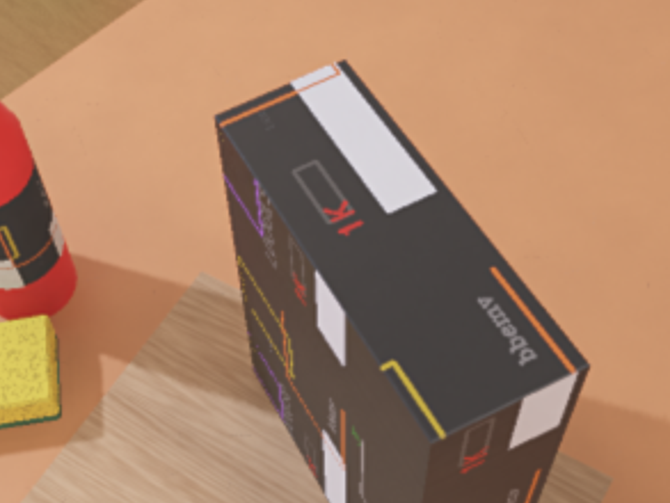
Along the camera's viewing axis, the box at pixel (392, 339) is 382 mm out.
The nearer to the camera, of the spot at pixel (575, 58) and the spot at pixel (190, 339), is the spot at pixel (190, 339).
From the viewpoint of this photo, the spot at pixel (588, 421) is 610 mm away.
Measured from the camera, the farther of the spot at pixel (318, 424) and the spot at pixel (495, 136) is the spot at pixel (495, 136).
